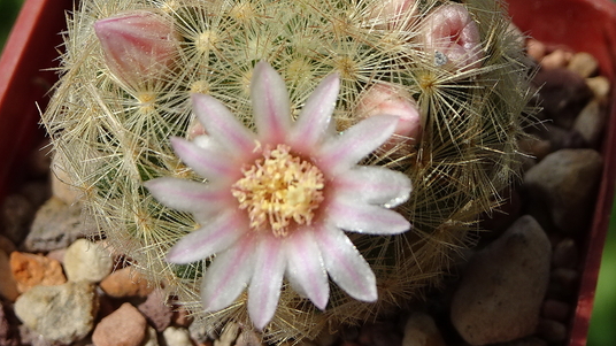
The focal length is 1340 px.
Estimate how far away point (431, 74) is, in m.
0.11
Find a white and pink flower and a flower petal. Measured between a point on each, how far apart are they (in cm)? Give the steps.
White and pink flower: pixel (282, 198), depth ≈ 10.0 cm
Flower petal: pixel (266, 279), depth ≈ 9.8 cm
Difference across the image ≈ 0.6 cm
Depth difference = 10.0 − 9.8 = 0.2 cm
Total distance = √(difference across the image² + depth difference²) = √(0.6² + 0.2²) = 0.6 cm
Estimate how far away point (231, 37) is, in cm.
10.9
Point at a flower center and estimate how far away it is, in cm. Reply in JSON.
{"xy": [279, 191], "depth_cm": 10.0}
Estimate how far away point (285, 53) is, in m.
0.11
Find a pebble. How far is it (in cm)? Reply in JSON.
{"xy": [503, 286], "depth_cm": 12.6}
